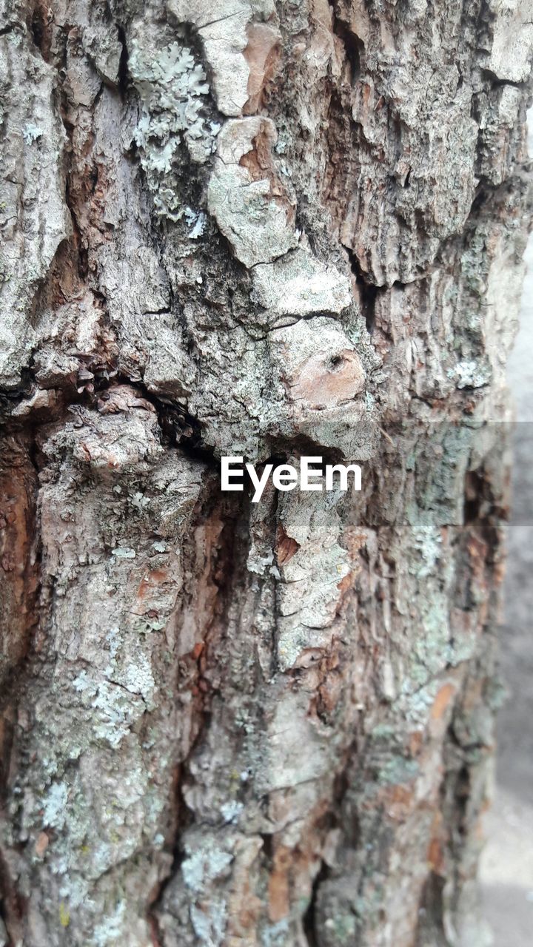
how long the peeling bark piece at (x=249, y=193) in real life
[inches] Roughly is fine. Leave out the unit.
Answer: 2
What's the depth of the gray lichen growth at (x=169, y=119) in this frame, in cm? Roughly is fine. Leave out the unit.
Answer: 27
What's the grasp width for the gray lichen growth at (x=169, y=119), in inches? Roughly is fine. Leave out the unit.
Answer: 1
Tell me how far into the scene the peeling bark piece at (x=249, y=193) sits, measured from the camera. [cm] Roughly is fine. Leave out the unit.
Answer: 27
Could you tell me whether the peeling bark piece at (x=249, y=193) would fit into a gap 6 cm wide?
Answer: Yes.
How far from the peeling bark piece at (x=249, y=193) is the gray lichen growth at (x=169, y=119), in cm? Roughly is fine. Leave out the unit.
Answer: 4
